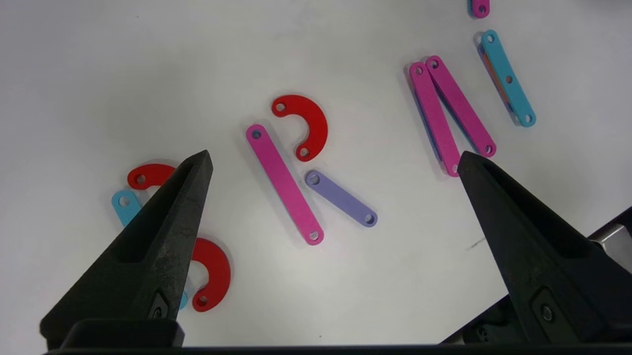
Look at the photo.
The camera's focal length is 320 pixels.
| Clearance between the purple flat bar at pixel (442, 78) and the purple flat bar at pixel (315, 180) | 5.2 inches |
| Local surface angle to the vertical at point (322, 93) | 90 degrees |
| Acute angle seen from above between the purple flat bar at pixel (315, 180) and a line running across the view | 36 degrees |
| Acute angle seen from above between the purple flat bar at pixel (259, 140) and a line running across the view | 61 degrees |
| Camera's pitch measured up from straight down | 11 degrees |
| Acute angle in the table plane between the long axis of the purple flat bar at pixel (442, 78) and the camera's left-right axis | 52 degrees |
